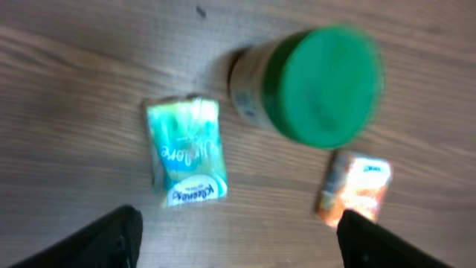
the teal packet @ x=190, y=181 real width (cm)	4.7
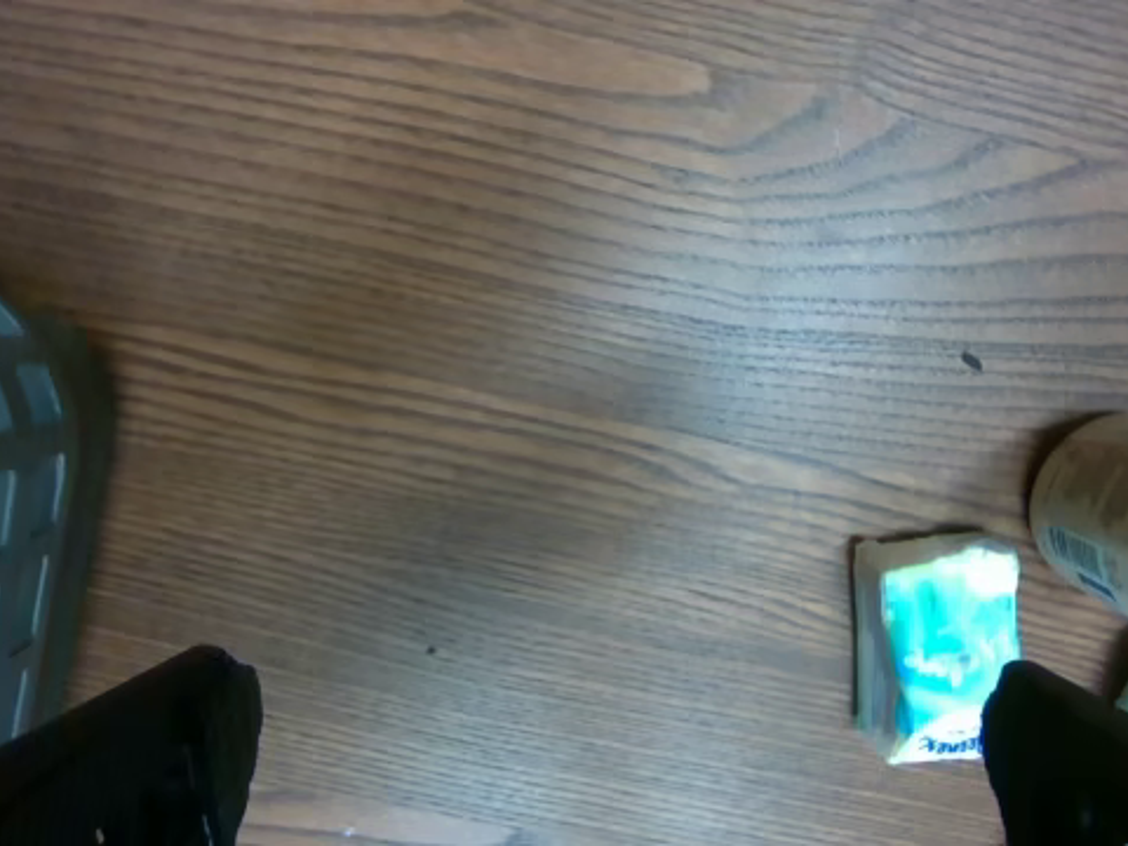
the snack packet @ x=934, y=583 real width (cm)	5.2
